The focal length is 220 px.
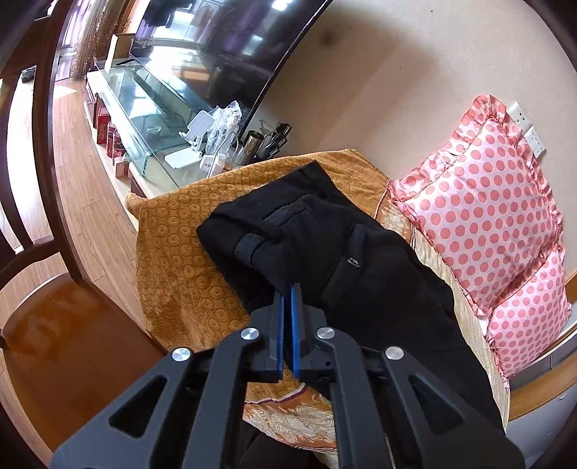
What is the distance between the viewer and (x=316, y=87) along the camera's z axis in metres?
0.60

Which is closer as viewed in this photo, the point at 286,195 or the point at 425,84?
the point at 286,195

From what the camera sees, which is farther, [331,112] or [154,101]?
[154,101]

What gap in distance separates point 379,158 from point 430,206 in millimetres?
232

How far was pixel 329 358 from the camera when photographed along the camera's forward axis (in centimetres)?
6.9

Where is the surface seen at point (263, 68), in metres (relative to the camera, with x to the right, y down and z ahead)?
(-0.068, -0.468, 0.492)

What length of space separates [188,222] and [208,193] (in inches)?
1.59

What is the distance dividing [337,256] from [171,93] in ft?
3.40

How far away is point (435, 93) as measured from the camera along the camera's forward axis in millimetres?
424

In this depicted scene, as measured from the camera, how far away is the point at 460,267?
1.449 ft

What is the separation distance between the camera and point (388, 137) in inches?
22.24

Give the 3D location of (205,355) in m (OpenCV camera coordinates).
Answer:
(-0.031, 0.045, 0.070)

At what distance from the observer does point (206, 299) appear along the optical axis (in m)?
0.14

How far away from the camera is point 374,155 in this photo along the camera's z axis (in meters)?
0.61

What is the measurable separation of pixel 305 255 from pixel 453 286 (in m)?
0.48

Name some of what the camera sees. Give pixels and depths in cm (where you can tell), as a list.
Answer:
- wooden chair [54,325]
- orange patterned blanket [173,253]: 15.1 cm
- glass TV stand [152,105]

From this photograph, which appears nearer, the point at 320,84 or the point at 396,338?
the point at 396,338

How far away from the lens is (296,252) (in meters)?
0.16
